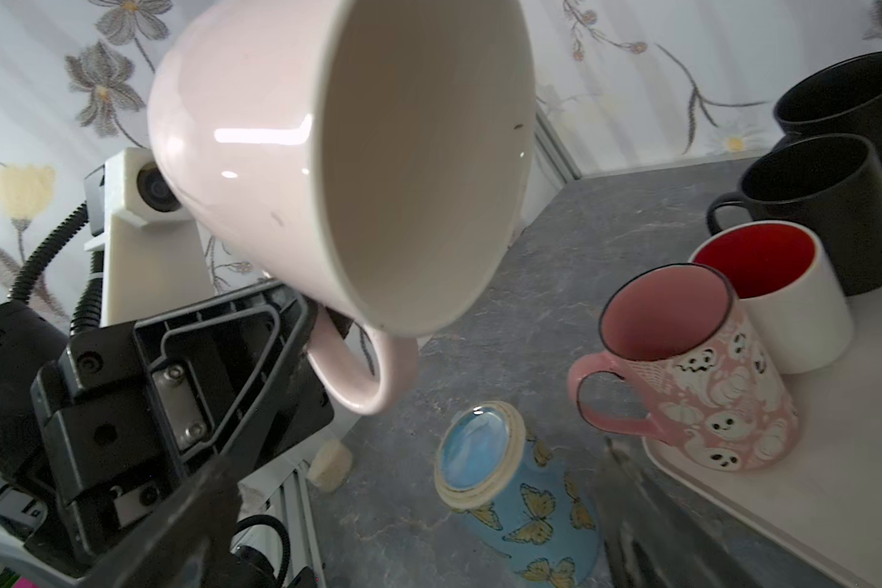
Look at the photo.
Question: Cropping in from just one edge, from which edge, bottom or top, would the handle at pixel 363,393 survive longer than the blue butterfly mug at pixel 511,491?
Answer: Bottom.

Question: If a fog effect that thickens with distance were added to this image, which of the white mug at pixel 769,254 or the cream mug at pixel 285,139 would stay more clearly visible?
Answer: The cream mug.

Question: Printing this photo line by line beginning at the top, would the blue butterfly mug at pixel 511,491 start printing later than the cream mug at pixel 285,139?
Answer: Yes.

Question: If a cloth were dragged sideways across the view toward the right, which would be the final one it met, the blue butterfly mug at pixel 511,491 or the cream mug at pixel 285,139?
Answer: The blue butterfly mug.

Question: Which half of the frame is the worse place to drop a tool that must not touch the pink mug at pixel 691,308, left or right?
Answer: Right.

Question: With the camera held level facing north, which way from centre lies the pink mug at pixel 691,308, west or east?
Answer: East.

